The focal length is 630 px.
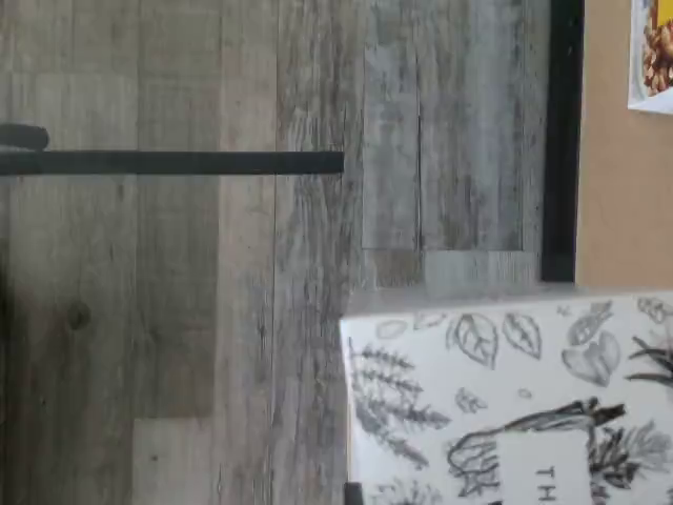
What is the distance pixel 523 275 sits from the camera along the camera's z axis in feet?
1.750

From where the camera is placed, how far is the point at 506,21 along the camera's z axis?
1.746 ft

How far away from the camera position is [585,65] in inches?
18.19

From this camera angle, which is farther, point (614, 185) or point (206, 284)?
point (206, 284)

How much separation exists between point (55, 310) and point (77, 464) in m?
0.125

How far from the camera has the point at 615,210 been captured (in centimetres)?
46.1

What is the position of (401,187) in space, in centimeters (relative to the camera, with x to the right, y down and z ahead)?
(4.6, -6.4, 52.8)

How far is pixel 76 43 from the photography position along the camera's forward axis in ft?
1.703

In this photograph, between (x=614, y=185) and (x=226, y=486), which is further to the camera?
(x=226, y=486)

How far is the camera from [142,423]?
1.698 ft

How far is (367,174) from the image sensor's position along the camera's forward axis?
1.728ft

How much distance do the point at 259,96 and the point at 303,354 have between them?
0.216 meters

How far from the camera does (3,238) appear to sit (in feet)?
1.687

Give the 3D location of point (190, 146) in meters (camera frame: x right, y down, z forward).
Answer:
(-0.127, -0.096, 0.522)

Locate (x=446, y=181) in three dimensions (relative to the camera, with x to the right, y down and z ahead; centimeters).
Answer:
(8.4, -6.9, 53.0)

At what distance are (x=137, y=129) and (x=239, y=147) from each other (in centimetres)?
8.3

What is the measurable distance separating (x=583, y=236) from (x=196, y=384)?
323 millimetres

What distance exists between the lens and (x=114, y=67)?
0.520 meters

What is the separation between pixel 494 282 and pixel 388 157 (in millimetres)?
138

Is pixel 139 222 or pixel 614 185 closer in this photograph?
pixel 614 185

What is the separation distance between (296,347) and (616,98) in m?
0.309
